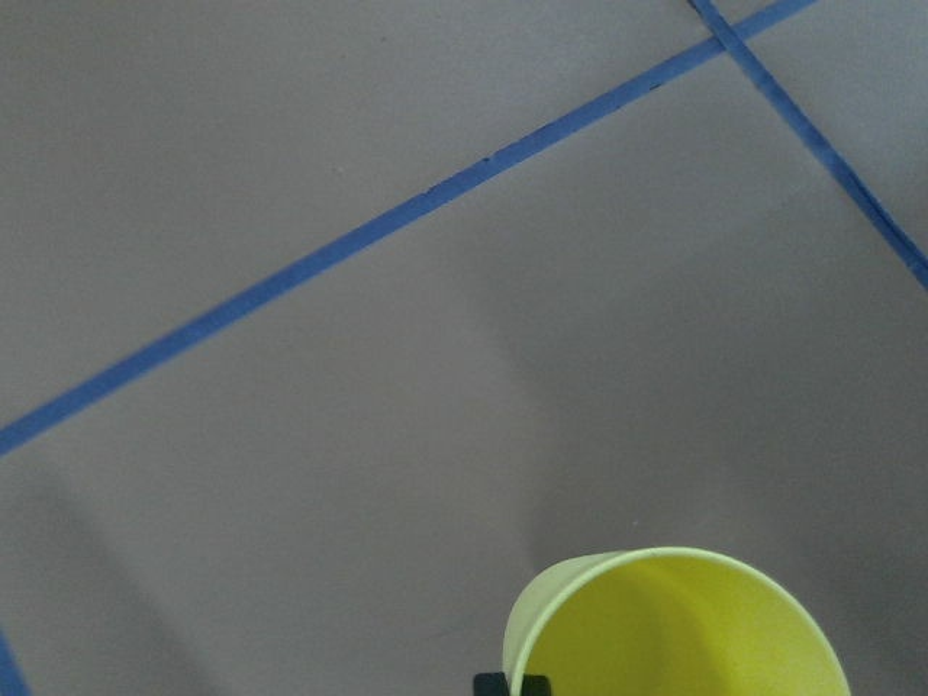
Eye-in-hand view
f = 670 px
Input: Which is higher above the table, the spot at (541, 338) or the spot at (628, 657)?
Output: the spot at (628, 657)
